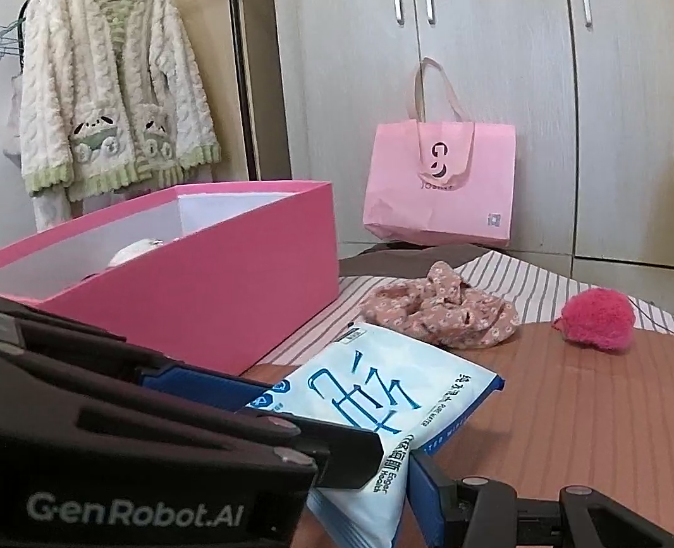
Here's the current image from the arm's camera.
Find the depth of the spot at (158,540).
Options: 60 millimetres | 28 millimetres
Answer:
60 millimetres
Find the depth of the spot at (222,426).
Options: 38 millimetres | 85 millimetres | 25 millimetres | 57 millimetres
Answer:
85 millimetres
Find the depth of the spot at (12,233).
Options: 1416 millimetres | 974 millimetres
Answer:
1416 millimetres
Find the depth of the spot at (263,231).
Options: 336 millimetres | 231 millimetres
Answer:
336 millimetres
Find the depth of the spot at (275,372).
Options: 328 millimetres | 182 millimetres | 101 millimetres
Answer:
328 millimetres
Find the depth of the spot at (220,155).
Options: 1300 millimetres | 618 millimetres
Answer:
1300 millimetres
